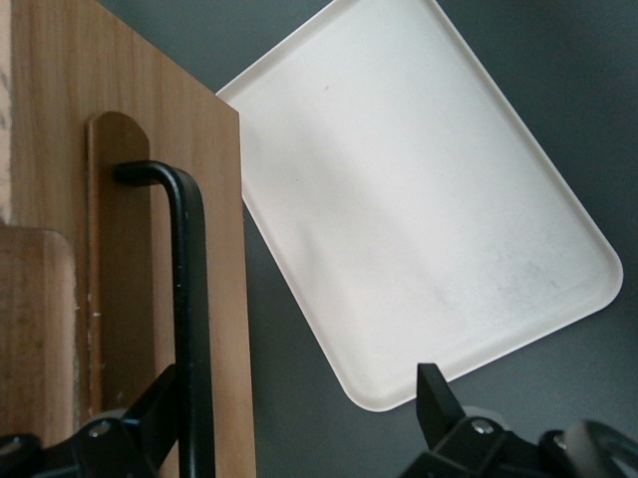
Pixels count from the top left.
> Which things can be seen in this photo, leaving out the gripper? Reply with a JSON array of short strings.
["white tray", "wooden door or panel", "black handle", "brown backing plate", "dark grey surface"]
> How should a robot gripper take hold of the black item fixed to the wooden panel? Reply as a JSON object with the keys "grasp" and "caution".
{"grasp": "close the fingers around the straight bar, with one on each side", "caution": "it is attached to the panel, so pull gently rather than trying to lift it away"}
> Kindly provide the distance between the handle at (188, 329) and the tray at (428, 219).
around 28.3 cm
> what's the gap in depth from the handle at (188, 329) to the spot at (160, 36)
around 33.9 cm
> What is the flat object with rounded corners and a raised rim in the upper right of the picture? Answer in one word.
Tray
